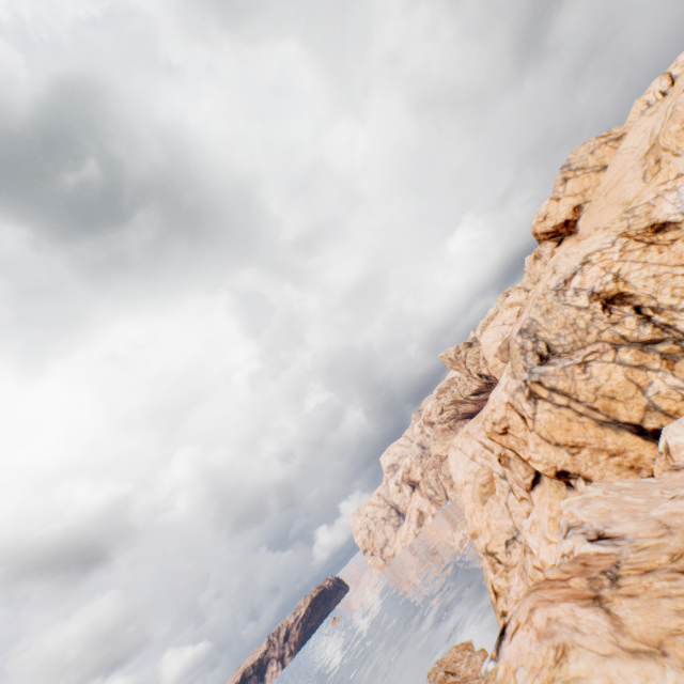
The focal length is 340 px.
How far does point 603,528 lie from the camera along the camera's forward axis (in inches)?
526

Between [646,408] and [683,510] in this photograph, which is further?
[646,408]

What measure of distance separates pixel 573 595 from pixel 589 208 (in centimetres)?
3971

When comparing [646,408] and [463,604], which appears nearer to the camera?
[646,408]

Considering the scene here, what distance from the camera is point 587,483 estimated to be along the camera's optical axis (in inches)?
1065

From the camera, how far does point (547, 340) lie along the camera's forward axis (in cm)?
2834

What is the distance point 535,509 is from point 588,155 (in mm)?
42844

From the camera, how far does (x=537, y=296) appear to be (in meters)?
29.4

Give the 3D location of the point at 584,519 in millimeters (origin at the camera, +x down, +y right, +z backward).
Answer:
(7553, 10274, -14516)

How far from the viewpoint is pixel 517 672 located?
9656 mm

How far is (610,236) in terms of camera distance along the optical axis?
85.5 ft

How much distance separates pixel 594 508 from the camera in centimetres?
1490

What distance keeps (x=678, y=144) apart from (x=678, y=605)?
31.7 meters

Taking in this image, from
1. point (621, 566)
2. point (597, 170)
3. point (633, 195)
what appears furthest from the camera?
point (597, 170)

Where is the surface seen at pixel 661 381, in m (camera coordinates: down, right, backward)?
(2.49, 20.38, -21.84)

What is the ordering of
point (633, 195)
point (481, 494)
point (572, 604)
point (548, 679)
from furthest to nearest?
point (481, 494) → point (633, 195) → point (572, 604) → point (548, 679)

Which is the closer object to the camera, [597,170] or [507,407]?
[507,407]

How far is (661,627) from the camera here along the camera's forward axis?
27.4 feet

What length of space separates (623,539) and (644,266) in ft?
66.2

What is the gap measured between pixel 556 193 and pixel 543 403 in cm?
3264

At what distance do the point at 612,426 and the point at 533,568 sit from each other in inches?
648

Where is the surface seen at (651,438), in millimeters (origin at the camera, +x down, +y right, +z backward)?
(6562, 20992, -23203)

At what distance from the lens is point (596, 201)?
35.6 meters
